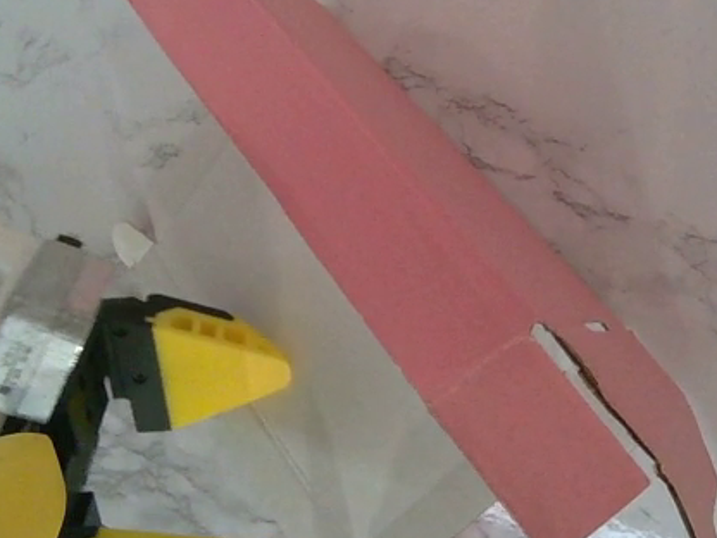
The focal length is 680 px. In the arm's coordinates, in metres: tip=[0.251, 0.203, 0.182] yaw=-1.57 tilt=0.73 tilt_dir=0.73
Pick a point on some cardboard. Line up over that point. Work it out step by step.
Cardboard: at (450, 278)
Where the gripper would land: (502, 422)
Offset right in the image ≈ -0.011 m
Offset up in the image ≈ 0.027 m
Image right, in the arm's axes = (cos(yaw), sin(yaw)) = (cos(-1.57), sin(-1.57)) = (0.001, -1.000)
Image up, in the arm's axes = (-sin(yaw), cos(yaw)) = (1.000, 0.001)
Move = offset right × image right + offset up × image up = -0.011 × (0.001, -1.000) + 0.027 × (1.000, 0.001) = (0.027, 0.011) m
Goal = tip + move = (0.251, 0.203) + (0.027, 0.011) = (0.278, 0.214) m
Distance to move = √(0.027² + 0.011²) = 0.029 m
Lined up before moving (within 0.02 m)? 0.029 ≥ 0.02, so no
